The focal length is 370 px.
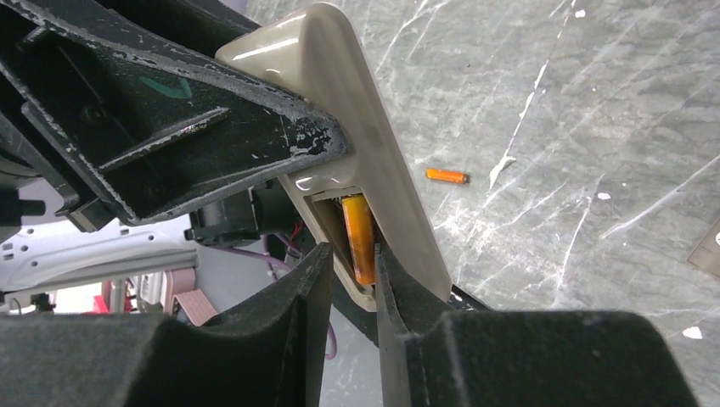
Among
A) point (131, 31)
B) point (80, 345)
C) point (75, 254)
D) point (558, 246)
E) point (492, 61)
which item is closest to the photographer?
point (80, 345)

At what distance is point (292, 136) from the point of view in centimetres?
11.0

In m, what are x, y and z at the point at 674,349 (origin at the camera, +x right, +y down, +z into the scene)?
(0.214, 0.103, 0.254)

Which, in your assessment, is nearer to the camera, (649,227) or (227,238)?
(649,227)

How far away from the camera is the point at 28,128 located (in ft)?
0.379

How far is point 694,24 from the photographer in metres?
0.240

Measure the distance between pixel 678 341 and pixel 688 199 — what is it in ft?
0.322

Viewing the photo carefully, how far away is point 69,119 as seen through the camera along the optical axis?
0.365ft

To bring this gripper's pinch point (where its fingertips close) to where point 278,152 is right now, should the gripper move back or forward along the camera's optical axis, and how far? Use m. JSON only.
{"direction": "back", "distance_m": 0.035}

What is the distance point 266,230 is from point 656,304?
402mm

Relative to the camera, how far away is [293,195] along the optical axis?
0.451 feet

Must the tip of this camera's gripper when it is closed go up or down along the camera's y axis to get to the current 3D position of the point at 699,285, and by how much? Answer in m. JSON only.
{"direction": "down", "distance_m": 0.037}

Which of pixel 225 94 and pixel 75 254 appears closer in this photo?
pixel 225 94

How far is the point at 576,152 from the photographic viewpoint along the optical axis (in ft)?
0.950

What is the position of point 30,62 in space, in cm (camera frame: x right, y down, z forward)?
(-9.6, -4.0, 10.4)

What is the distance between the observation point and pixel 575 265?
0.294 m

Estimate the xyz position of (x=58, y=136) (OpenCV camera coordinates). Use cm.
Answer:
(-9.4, -2.0, 11.1)

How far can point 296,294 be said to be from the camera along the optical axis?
8.8 centimetres

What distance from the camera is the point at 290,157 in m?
0.114

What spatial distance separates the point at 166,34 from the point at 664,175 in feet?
1.009

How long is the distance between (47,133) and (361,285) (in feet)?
0.394

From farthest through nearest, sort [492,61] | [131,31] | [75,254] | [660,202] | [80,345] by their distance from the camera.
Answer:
[75,254] → [492,61] → [660,202] → [131,31] → [80,345]

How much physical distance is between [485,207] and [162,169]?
0.924ft

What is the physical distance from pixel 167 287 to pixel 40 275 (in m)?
0.390

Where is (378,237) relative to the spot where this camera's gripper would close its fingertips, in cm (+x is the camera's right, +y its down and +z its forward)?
(1.0, -0.5, -0.6)

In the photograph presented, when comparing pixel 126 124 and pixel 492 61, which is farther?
pixel 492 61

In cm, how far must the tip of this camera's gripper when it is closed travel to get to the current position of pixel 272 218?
34.9
